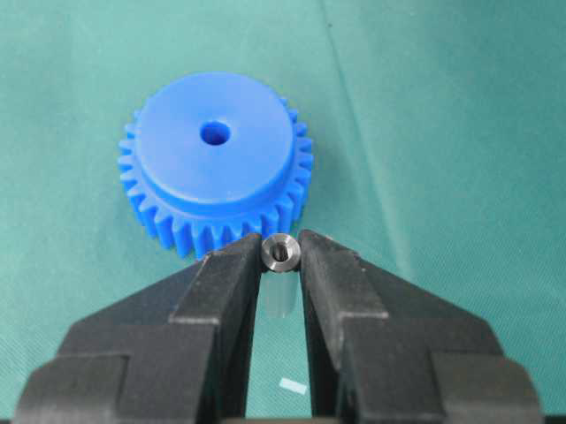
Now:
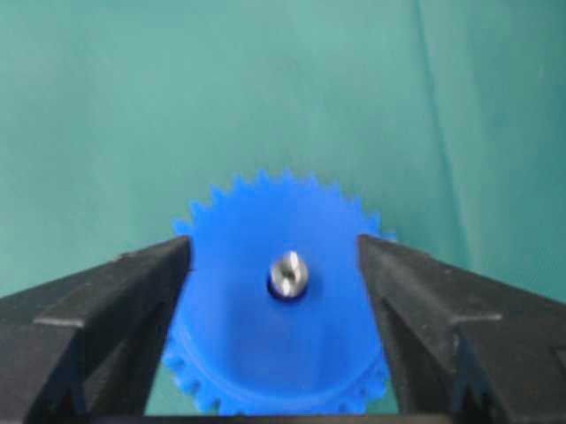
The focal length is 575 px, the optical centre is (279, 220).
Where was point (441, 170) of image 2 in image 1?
[331, 36]
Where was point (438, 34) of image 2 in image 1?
out of view
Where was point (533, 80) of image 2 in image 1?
out of view
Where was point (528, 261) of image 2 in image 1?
[398, 95]
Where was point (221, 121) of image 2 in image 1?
[160, 13]
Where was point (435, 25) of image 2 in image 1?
out of view
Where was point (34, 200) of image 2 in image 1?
[20, 77]
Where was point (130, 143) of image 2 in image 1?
[91, 33]
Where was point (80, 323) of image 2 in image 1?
on the gripper
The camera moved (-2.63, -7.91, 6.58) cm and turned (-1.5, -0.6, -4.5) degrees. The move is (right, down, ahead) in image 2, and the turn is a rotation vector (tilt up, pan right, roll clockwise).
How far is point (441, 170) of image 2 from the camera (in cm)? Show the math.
Match in image 1: (331, 36)
Lens distortion: small
With the camera's turn undone = (331, 36) rotated by (1.5, 0.6, 4.5) degrees = (353, 24)
Shift in y = 24 - 170 = -146 px
Pixels from centre = 24 - 220 = -196 px
Depth = (focal length * move down - pixels from centre * move ahead) / shift = (575 * (-7.91) - (-196) * 6.58) / (-146) = (-4548.25 - (-1289.68)) / (-146) = -3258.57 / (-146) = 22.3 cm
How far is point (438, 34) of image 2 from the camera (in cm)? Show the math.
Match in image 1: out of view, so can't triangulate
Depth by eye ≈ 24.1 cm
